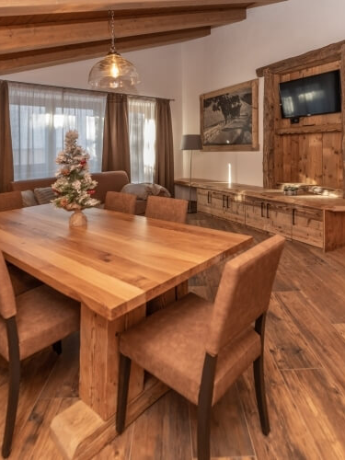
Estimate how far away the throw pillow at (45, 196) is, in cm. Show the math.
Edges: (34, 195), (55, 195)
Real span ≈ 28.0 cm
Span in pixels = 55 - 34 = 21 px
Focal length ≈ 360 px
Distance = focal length · real span / span in pixels = 360 · 28.0 / 21 = 480.0 cm
